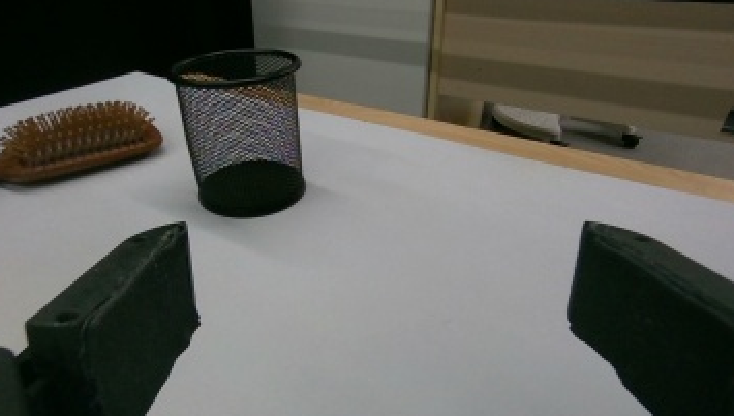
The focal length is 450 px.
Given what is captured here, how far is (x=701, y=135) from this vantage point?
122.6 centimetres

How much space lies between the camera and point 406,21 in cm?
145.4

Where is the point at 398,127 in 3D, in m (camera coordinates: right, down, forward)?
(0.034, -0.091, 0.514)

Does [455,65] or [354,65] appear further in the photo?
[354,65]

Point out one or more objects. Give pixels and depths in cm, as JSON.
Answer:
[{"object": "cup", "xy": [240, 135], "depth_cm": 28.9}, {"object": "hairbrush", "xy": [77, 137], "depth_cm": 37.4}]

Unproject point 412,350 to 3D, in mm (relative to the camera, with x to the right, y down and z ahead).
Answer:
(21, 68, 214)

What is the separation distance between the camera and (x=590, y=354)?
0.702 feet

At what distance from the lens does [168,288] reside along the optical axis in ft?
0.263

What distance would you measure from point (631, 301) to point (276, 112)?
0.827 feet

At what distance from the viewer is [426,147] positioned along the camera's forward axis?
0.423 m

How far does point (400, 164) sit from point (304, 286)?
173mm

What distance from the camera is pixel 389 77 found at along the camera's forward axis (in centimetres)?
156.0

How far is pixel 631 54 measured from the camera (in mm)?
1218

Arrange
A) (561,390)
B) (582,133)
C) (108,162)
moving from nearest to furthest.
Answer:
(561,390), (108,162), (582,133)

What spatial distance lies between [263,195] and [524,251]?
0.176 metres

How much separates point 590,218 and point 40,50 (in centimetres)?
149.7

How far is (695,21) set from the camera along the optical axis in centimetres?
111.7

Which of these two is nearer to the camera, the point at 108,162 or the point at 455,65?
the point at 108,162
